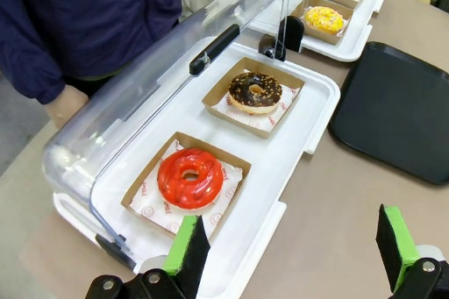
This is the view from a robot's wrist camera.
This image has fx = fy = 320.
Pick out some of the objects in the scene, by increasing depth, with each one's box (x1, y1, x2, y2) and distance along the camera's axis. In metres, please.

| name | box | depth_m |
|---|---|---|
| red frosted donut | [157, 148, 224, 210] | 0.433 |
| brown cardboard tray | [203, 57, 304, 139] | 0.551 |
| chocolate sprinkled donut | [229, 72, 282, 114] | 0.554 |
| yellow donut | [305, 6, 344, 34] | 0.724 |

